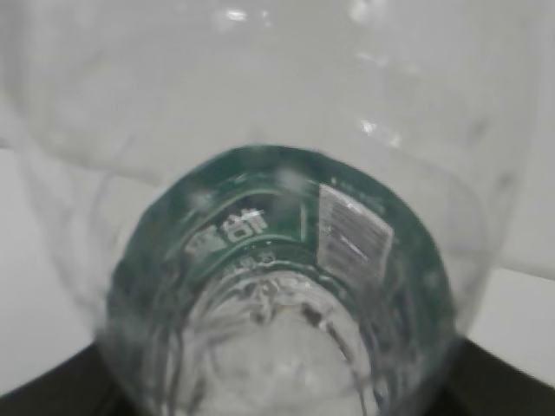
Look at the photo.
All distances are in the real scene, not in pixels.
Straight-line distance, the spot at pixel (492,334) to the spot at pixel (497,262)? Answer: about 11.1 cm
Okay, how far behind the spot at pixel (518,350) does the spot at pixel (497,262) sit? Answer: about 9.2 cm
The spot at pixel (519,326) from the spot at pixel (521,265), distance? Answer: about 9.5 cm
Camera distance of the spot at pixel (521,265)? Answer: about 52.9 cm
Let me check the distance from the spot at pixel (518,350) to the spot at pixel (35,217). Answer: about 55.7 cm
